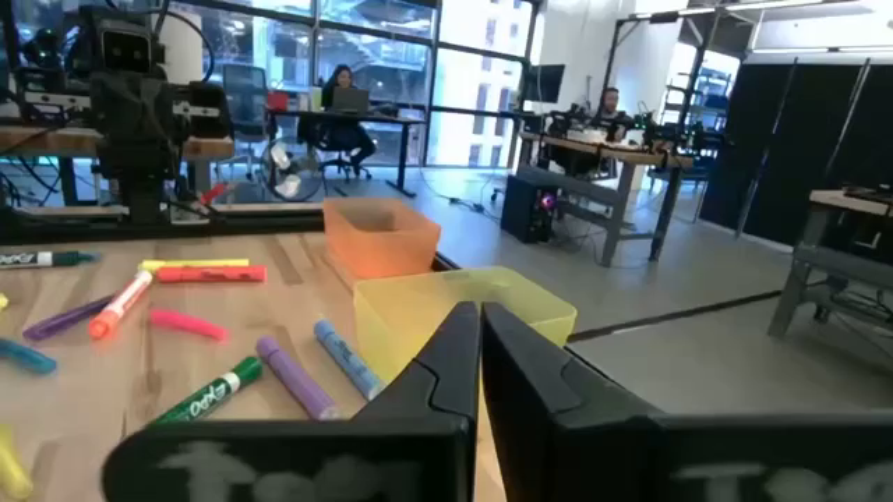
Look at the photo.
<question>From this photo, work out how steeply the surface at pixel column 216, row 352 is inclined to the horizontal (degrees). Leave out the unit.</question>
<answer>0</answer>
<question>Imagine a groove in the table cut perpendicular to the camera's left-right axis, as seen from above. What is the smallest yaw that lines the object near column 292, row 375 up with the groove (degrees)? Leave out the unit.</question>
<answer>47</answer>
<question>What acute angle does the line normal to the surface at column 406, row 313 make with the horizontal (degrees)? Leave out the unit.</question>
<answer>5</answer>
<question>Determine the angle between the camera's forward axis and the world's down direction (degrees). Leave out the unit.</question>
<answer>70</answer>
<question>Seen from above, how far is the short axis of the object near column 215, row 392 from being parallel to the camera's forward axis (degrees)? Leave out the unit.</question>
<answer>68</answer>
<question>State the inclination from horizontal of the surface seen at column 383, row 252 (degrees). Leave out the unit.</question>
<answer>85</answer>
